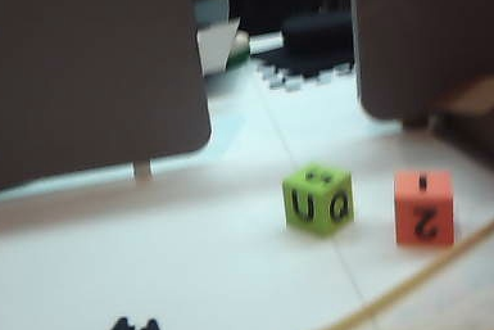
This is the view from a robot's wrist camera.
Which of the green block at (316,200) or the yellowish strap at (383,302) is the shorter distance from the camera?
The yellowish strap
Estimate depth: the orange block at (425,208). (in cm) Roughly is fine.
54 centimeters
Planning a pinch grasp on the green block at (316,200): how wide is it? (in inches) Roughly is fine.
3 inches
